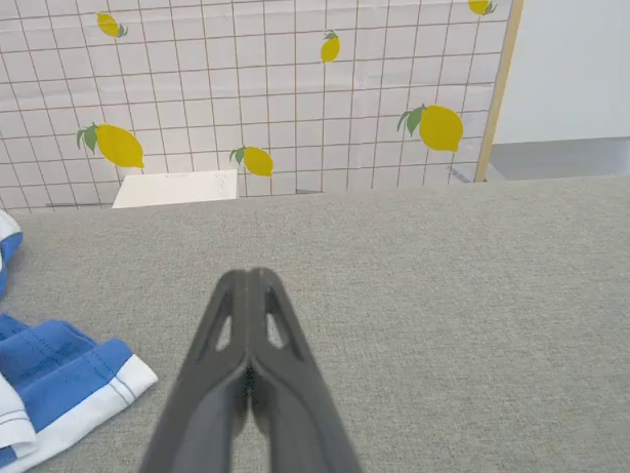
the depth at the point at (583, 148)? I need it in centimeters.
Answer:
120.8 cm
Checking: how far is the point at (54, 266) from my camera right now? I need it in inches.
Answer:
13.4 in
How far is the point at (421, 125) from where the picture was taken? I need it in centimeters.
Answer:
93.3 cm
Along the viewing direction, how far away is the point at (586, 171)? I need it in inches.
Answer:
49.0 in
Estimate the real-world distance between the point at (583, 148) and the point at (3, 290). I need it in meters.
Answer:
1.218 m
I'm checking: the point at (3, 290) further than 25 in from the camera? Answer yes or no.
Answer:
no
